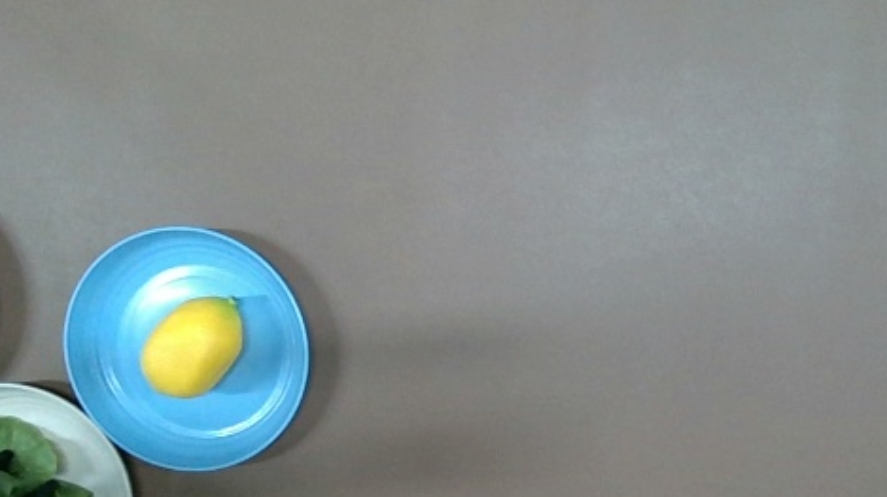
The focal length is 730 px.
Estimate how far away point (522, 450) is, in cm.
59.7
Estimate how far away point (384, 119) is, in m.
0.567
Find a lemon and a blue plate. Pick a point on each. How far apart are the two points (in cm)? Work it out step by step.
Lemon: at (195, 342), depth ≈ 53.1 cm
Blue plate: at (163, 267), depth ≈ 57.6 cm
Gap across the image ≈ 7.6 cm
Depth gap = 57.6 − 53.1 = 4.5 cm
Distance = √(gap across the image² + depth gap²) = √(7.6² + 4.5²) = 8.8 cm
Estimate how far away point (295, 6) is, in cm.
55.9
